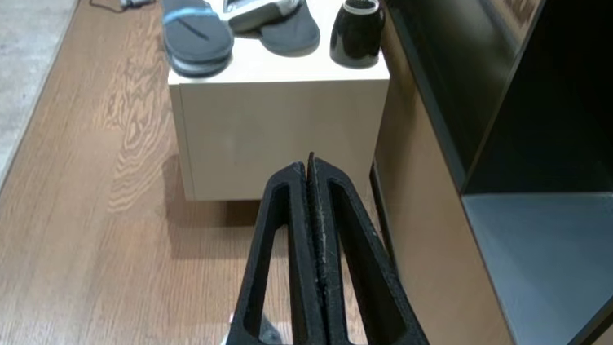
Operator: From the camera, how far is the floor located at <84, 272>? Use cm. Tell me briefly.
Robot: Approximately 105.4 centimetres.
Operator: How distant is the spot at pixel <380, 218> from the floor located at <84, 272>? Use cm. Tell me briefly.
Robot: Close to 65.6 centimetres.
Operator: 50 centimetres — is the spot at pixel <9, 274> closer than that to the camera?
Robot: No
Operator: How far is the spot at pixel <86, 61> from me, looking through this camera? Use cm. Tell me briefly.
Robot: Looks like 158.8 centimetres.
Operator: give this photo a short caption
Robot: robot gripper facing a low white unit
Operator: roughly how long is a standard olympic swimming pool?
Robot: 50 metres
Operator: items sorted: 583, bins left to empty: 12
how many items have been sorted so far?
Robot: 583 items have been sorted so far.
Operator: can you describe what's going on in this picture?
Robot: a black gripper points forward over a wood-look floor toward a white box-shaped piece of furniture. a few items sit on top of it, including some dark flat things and a shiny black container. on the right there's a wooden panel and some dark open shelving.
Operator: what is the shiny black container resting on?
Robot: the white cabinet-like box
